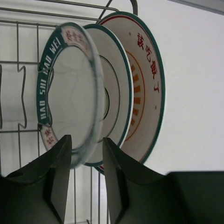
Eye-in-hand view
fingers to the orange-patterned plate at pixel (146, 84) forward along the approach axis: 5.4 centimetres.
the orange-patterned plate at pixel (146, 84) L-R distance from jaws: 5.8 centimetres right.
